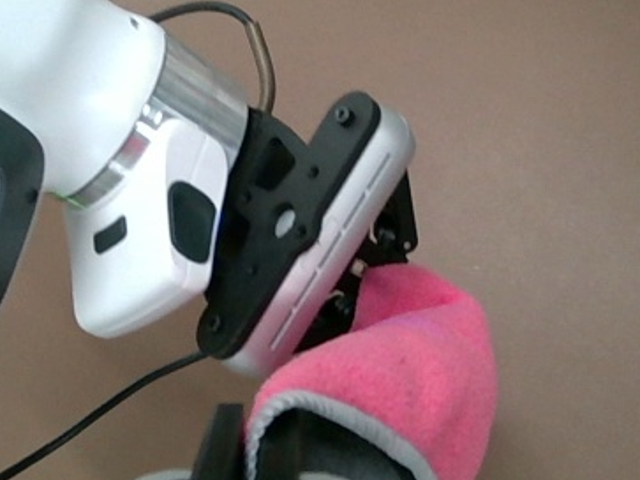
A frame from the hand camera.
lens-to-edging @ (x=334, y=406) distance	15.1 centimeters
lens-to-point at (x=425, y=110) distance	61.1 centimeters
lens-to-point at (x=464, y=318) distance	23.8 centimeters
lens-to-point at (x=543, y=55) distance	59.1 centimeters
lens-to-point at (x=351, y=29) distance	64.9 centimeters
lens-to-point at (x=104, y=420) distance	63.8 centimeters
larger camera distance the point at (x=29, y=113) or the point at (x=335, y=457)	the point at (x=29, y=113)
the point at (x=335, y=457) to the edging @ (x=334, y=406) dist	2.6 centimeters
